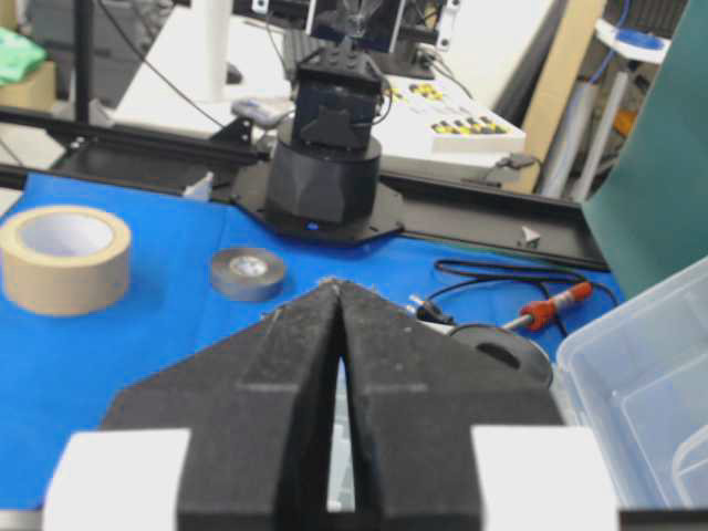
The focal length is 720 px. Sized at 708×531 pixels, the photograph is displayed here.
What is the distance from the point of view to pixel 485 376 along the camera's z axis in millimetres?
97

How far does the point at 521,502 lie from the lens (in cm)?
7.7

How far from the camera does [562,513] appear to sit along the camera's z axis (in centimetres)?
7.6

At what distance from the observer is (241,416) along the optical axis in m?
0.084

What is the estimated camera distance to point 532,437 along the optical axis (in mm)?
80

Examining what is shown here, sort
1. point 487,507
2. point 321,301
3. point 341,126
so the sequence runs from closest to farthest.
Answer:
point 487,507, point 321,301, point 341,126

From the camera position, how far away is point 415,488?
0.077 metres

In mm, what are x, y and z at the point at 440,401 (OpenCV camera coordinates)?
(11, 15, 89)

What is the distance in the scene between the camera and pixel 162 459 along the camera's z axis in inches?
3.07

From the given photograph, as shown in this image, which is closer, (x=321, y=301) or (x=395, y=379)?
(x=395, y=379)

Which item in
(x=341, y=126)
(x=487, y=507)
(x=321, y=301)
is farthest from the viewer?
(x=341, y=126)

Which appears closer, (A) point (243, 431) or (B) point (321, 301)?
(A) point (243, 431)

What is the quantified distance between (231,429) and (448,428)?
25 millimetres

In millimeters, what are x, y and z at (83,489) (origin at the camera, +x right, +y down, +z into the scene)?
(-28, 23, 77)

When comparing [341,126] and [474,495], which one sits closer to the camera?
[474,495]

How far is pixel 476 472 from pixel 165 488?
0.110ft

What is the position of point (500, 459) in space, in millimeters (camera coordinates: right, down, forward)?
(16, 20, 78)

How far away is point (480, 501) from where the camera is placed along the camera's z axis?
7.7 cm

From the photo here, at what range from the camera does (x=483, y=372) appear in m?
0.099

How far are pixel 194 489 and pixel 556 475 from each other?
0.039m
